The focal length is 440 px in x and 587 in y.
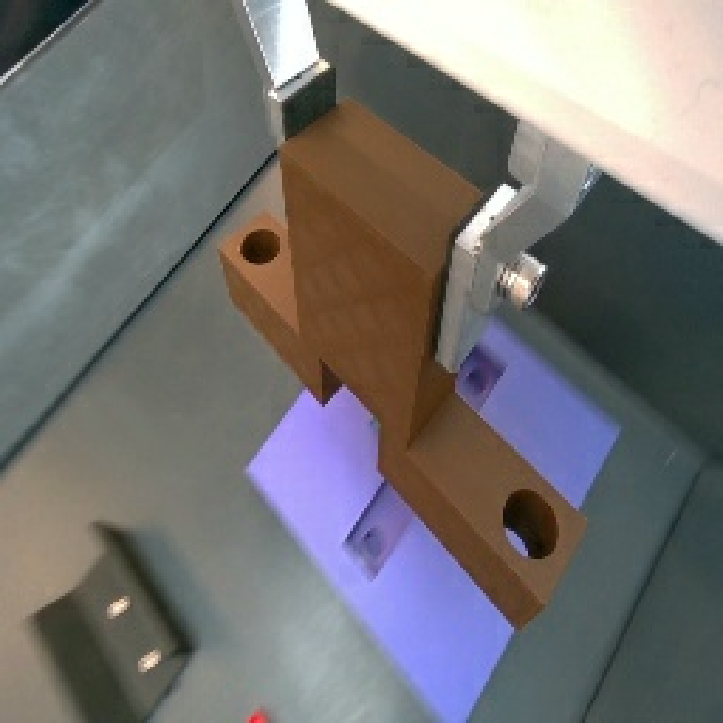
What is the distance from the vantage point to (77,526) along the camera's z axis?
1.465 ft

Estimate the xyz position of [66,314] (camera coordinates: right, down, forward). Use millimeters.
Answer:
(-315, -38, 478)

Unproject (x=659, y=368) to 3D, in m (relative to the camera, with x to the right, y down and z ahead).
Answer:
(0.280, 0.005, 0.400)

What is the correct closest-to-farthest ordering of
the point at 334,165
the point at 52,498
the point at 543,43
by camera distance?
the point at 543,43 < the point at 334,165 < the point at 52,498

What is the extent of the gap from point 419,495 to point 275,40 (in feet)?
0.413

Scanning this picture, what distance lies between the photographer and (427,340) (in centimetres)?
12.3

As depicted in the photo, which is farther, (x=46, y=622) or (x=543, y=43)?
(x=46, y=622)

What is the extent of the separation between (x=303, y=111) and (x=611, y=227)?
0.337 m

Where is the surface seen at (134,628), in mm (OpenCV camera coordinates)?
(-203, 186, 405)

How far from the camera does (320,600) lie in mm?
404

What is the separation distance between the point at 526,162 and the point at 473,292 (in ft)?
0.083

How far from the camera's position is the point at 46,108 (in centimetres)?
45.7

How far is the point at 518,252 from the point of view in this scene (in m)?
0.102

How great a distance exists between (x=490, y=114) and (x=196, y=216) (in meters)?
0.342

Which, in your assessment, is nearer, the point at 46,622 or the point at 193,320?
the point at 46,622

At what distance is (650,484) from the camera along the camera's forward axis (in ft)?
1.335

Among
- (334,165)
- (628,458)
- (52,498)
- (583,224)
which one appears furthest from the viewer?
(52,498)

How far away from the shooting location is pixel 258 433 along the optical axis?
458 millimetres

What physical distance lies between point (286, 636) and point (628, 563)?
0.310 meters

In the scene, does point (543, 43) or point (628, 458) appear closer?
point (543, 43)

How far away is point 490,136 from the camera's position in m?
0.414

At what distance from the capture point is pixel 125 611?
41.0 cm

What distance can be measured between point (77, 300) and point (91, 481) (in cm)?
15.0
